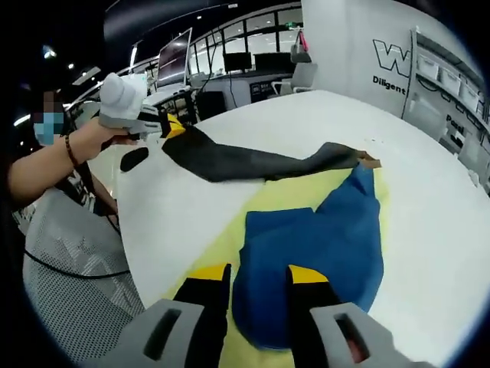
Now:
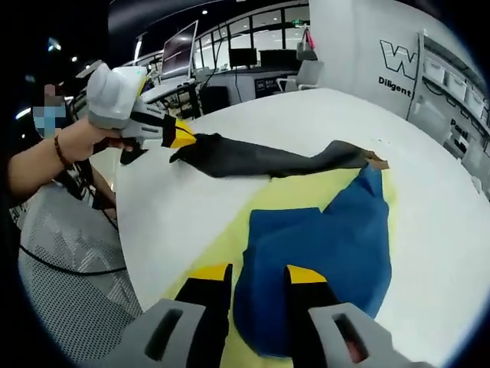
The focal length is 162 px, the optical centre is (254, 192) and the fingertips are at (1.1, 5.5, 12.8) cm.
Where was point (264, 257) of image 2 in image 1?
[260, 257]
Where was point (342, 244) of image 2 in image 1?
[334, 243]
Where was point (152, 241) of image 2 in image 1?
[154, 243]
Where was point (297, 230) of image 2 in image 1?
[290, 229]
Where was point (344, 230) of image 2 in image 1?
[336, 229]
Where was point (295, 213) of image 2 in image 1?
[289, 213]
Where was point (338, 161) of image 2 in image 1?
[330, 162]
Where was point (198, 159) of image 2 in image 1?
[195, 165]
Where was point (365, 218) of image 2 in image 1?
[356, 217]
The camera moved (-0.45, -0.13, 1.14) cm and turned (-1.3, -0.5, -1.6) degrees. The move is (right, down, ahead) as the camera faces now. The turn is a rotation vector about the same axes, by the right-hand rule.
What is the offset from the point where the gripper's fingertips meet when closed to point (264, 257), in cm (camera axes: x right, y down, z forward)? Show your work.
In image 1: (260, 257)
Lens distortion: small
Corrected for the turn = (260, 257) rotated by (1.3, 0.5, 1.6) degrees = (260, 253)
Parallax in x = 260 - 264 = -4 px, too small to triangulate
Depth by eye ≈ 13.2 cm
Right of the camera ≈ 0.8 cm
Down from the camera ≈ 5.7 cm
Offset = (right, down, depth) - fingertips = (0.8, 5.7, 13.2) - (1.1, 5.5, 12.8) = (-0.3, 0.2, 0.4) cm
Would the fingertips close on that exact spot? yes
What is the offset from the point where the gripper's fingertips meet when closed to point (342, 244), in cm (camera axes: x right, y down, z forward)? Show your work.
In image 1: (334, 243)
Lens distortion: too large to triangulate
Depth by eye ≈ 13.7 cm
Right of the camera ≈ 8.7 cm
Down from the camera ≈ 5.2 cm
Offset = (right, down, depth) - fingertips = (8.7, 5.2, 13.7) - (1.1, 5.5, 12.8) = (7.6, -0.3, 0.9) cm
Would the fingertips close on that exact spot? no
